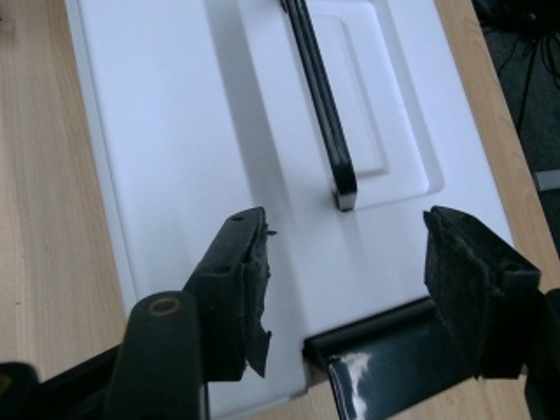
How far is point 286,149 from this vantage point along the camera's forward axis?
0.160 metres

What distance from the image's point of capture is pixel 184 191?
146mm

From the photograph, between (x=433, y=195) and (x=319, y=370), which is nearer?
(x=319, y=370)

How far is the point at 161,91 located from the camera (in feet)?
0.500

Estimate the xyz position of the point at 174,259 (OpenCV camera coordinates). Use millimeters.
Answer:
(-37, 18, 139)

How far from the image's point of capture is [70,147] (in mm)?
275

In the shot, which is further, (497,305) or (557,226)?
(557,226)

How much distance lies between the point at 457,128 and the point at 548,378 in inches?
6.02

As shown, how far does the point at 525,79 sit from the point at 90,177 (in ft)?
5.100

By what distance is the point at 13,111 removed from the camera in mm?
271

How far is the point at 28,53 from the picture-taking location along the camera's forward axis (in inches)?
11.10

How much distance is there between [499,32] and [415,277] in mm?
1563

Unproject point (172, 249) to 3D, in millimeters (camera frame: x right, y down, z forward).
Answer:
(-38, 14, 140)

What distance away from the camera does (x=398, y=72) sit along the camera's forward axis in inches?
7.51

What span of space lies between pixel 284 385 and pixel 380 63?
0.513 feet

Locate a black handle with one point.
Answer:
[321,105]

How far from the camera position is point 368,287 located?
153 mm

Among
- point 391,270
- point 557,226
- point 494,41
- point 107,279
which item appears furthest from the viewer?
point 494,41
